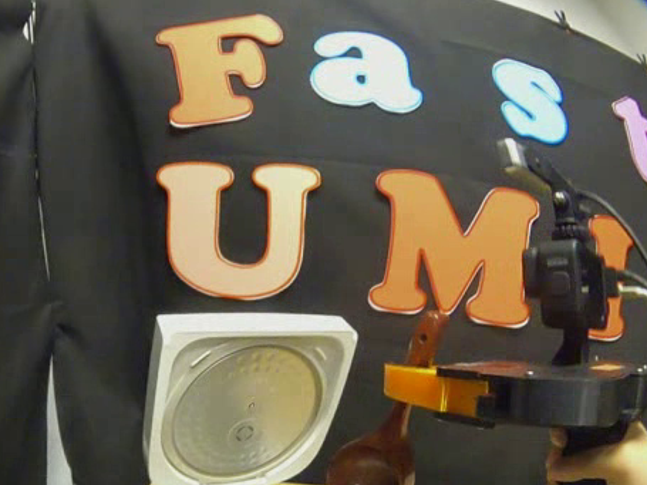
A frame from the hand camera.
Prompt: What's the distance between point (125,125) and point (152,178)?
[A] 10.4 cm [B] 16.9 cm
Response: B

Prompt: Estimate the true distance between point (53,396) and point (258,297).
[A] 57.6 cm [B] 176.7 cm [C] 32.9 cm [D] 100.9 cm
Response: A

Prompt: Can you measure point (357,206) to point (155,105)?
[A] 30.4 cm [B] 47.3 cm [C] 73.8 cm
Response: B

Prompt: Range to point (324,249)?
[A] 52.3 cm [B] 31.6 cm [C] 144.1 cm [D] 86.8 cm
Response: D

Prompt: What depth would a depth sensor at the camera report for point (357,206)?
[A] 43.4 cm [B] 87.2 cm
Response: B

